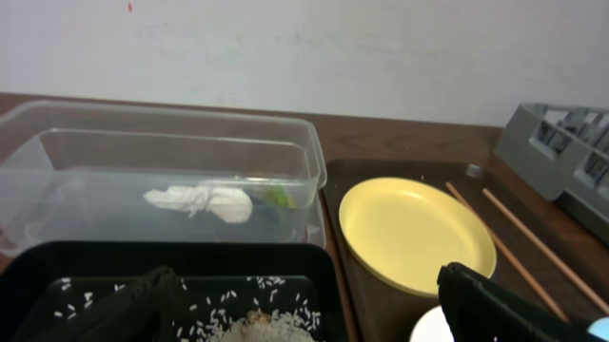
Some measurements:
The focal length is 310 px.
Edge to edge, the pale yellow plate spans 18cm.
The range from the camera to the thin wooden chopstick near (538, 289) is 34cm.
